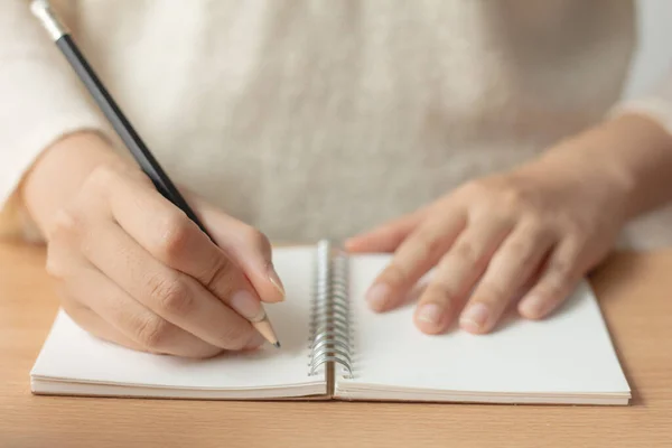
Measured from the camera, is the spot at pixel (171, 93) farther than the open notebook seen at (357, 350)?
Yep.

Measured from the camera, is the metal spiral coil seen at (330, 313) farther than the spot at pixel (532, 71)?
Nope.

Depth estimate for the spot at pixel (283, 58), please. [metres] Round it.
Approximately 0.77 metres.

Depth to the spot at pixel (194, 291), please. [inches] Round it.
Approximately 23 inches.

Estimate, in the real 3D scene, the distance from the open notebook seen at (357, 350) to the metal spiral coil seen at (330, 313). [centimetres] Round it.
Approximately 3 centimetres.

